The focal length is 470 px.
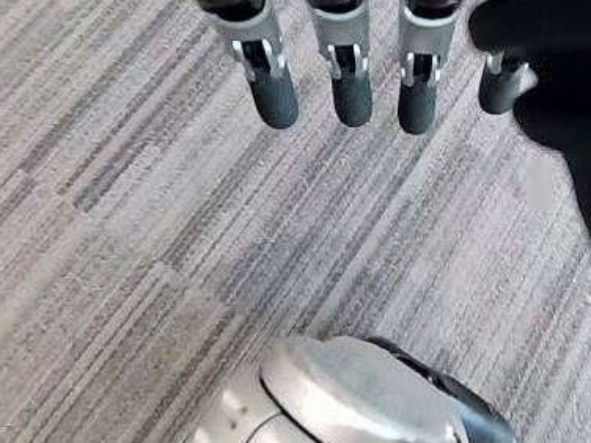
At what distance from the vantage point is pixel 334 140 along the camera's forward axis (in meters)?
0.573

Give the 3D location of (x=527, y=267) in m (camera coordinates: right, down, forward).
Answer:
(0.258, 0.053, 0.496)

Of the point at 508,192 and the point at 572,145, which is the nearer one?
the point at 572,145

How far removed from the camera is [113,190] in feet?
1.931

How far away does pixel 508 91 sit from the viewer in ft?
0.498

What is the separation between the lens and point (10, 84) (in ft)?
2.086

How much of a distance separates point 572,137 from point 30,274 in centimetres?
60.9

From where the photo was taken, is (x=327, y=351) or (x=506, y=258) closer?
(x=327, y=351)

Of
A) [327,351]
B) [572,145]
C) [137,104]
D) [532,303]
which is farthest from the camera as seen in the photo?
[137,104]

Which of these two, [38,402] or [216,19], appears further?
[38,402]

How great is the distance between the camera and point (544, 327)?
1.570 ft

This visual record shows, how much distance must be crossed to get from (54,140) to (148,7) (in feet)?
0.668

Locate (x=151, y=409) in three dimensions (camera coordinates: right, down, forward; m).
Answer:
(-0.140, 0.188, 0.527)

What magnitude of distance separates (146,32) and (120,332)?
36.5 cm

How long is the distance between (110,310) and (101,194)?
0.432 ft

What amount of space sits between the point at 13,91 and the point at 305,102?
1.126 ft

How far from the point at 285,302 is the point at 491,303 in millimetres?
226

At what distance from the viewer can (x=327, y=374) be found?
7.57 inches

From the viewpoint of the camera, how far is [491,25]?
6.1cm

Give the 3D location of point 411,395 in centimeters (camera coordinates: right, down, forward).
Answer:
(5.4, 8.1, 22.0)

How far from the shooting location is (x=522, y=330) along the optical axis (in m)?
0.482

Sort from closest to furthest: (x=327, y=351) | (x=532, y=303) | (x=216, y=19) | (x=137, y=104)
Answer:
(x=216, y=19) < (x=327, y=351) < (x=532, y=303) < (x=137, y=104)

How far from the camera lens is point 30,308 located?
1.858 feet
